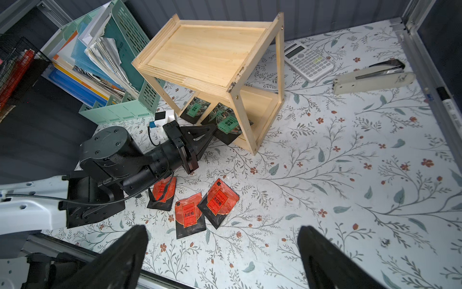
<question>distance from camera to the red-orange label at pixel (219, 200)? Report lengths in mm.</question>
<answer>Relative to the camera, the red-orange label at pixel (219, 200) sits at a depth of 407 millimeters.</answer>
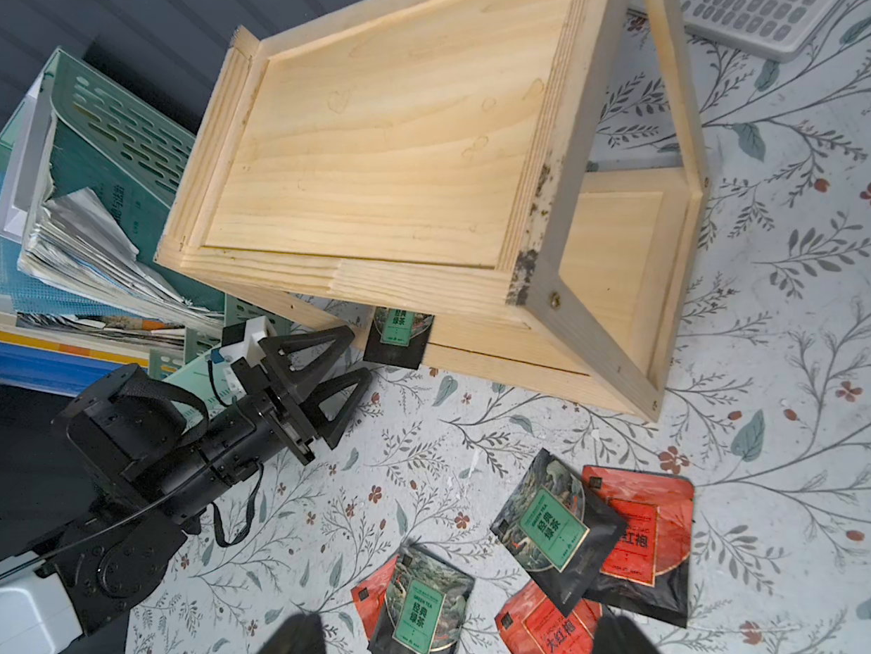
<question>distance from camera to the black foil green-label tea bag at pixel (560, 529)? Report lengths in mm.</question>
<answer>Relative to the camera, the black foil green-label tea bag at pixel (560, 529) sits at a depth of 362 millimeters.</answer>
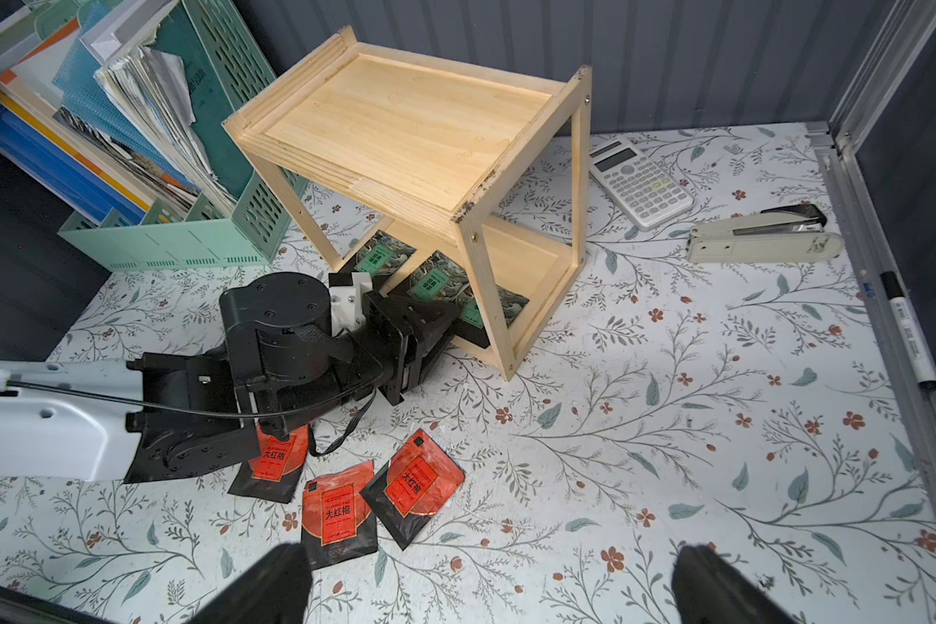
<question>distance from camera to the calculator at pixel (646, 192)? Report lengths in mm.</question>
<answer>Relative to the camera, the calculator at pixel (646, 192) sits at a depth of 535 millimeters.</answer>
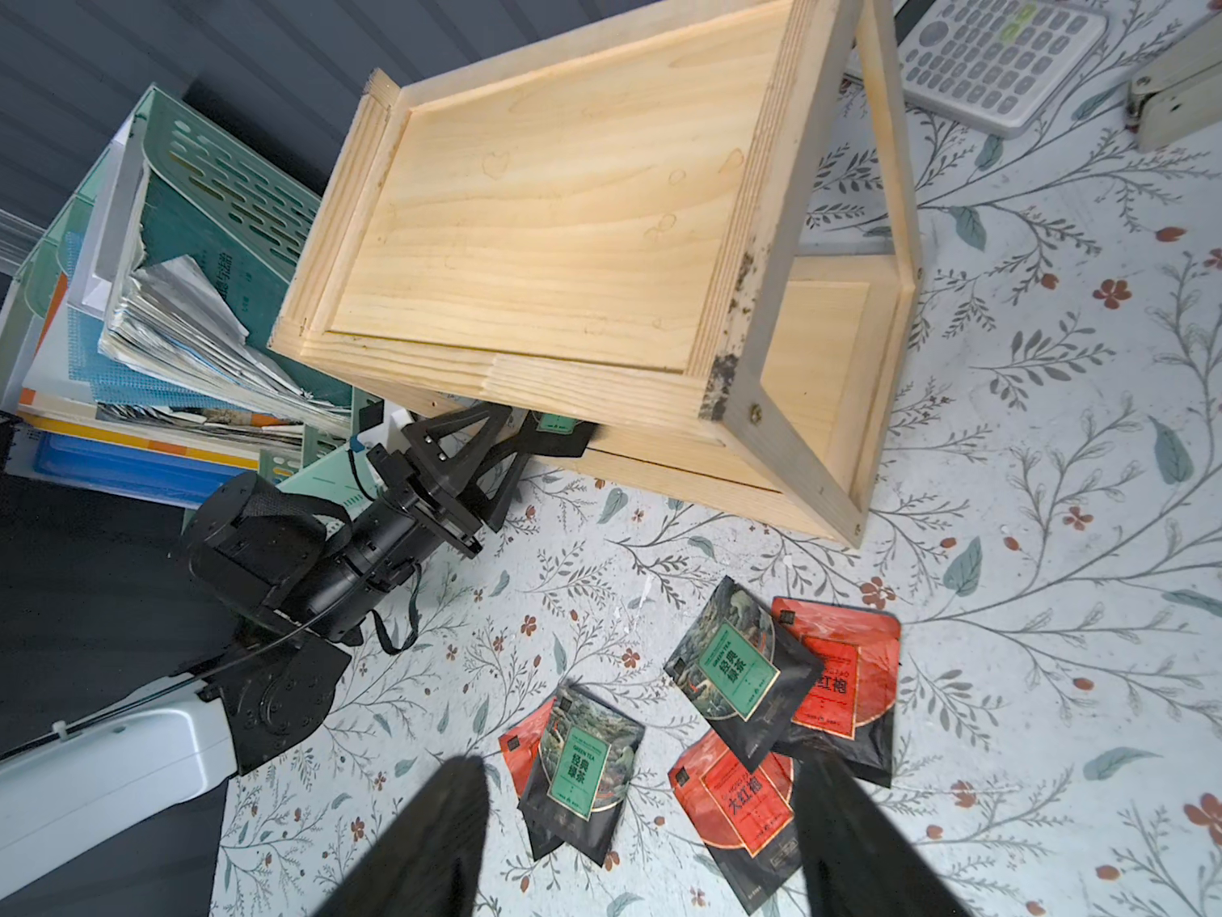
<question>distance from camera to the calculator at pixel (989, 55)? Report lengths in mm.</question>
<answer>Relative to the camera, the calculator at pixel (989, 55) sits at a depth of 373 millimeters.</answer>
